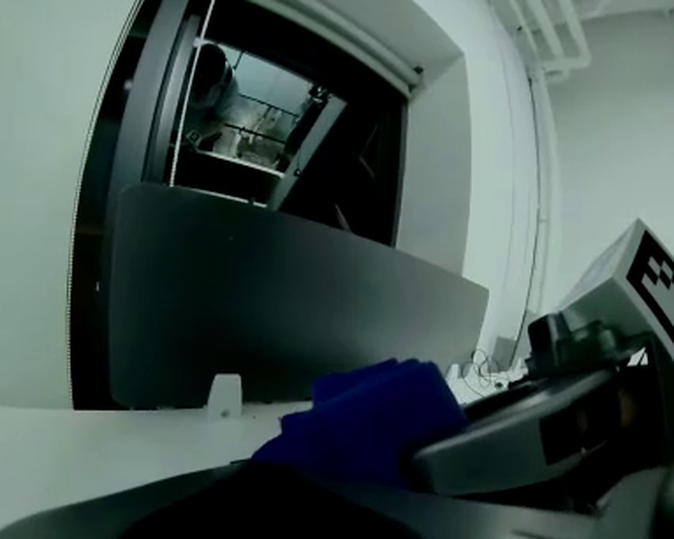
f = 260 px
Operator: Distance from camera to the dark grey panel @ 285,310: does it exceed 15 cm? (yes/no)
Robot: Yes
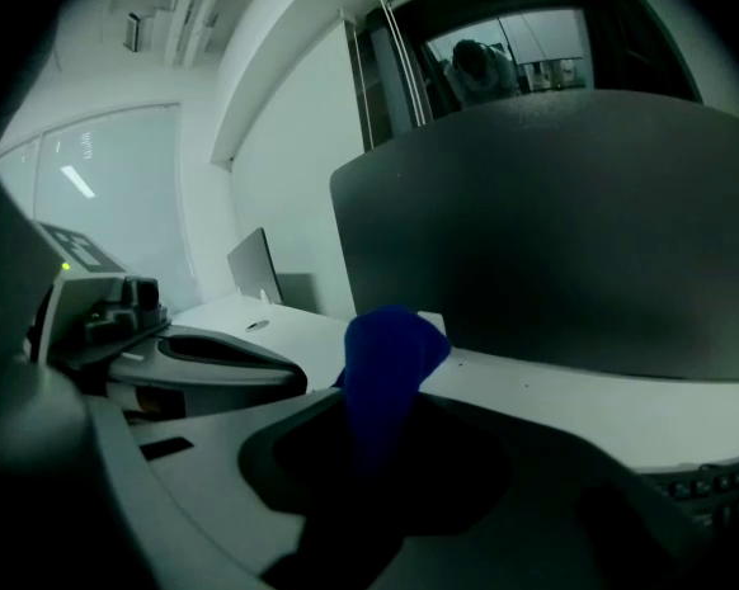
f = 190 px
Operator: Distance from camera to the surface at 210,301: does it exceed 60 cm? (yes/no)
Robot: Yes
